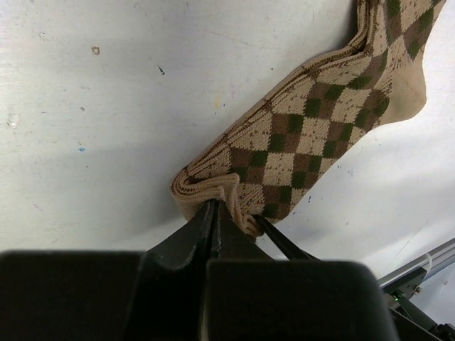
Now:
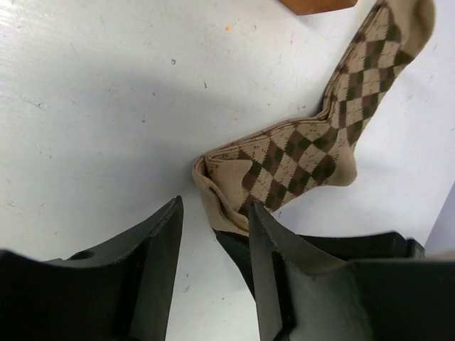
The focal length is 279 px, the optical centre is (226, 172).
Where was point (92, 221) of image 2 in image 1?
hidden
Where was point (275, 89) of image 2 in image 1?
[279, 42]
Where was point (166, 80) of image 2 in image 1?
[95, 82]
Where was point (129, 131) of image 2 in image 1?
[66, 168]
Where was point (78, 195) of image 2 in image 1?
hidden
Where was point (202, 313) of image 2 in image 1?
hidden
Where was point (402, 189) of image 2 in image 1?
out of view
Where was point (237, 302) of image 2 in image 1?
hidden
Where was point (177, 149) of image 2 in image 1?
[146, 168]
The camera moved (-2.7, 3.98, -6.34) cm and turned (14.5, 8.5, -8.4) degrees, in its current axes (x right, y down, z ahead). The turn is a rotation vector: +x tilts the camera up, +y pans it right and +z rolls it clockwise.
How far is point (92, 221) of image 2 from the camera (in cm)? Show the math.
In image 1: hidden, so can't triangulate
Depth ≈ 17.3 cm
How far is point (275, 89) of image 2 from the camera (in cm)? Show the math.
In image 1: (279, 42)
Lens distortion: small
Corrected for the turn = (279, 42) rotated by (-14.5, -8.5, 8.4) degrees = (246, 127)
Disparity in y = 127 - 89 = 38 px
Pixels from centre = 127 - 172 = -45 px
Depth = (focal length · move down - pixels from centre · move ahead) / disparity = (279 · 3.98 - (-45) · (-6.34)) / 38 = (1110.42 - 285.3) / 38 = 825.12 / 38 = 21.7 cm
